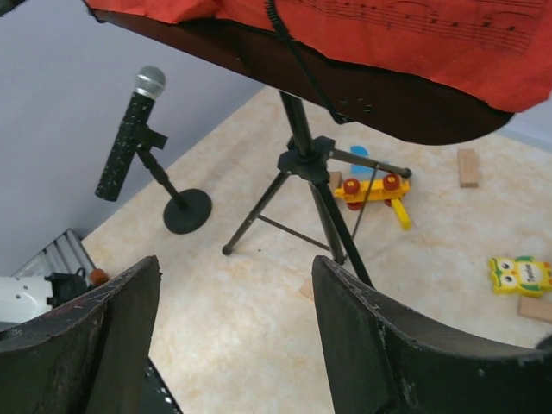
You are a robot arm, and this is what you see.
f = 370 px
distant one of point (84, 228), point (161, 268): Point (84, 228)
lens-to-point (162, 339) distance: 625 mm
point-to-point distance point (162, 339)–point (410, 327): 623 mm
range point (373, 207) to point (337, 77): 499 mm
